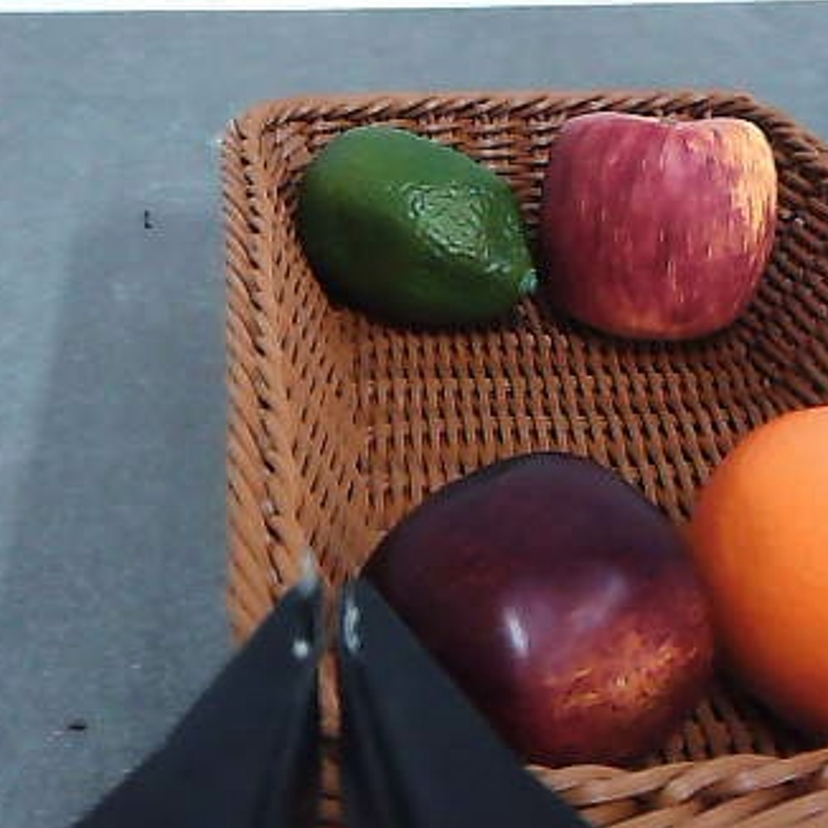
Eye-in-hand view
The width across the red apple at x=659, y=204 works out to 67 millimeters.
